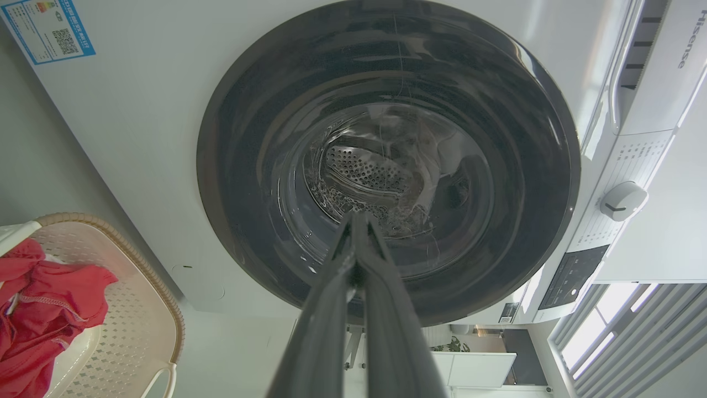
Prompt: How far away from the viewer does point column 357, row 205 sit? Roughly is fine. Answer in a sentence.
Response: In camera coordinates, point column 357, row 205 has a depth of 46 cm.

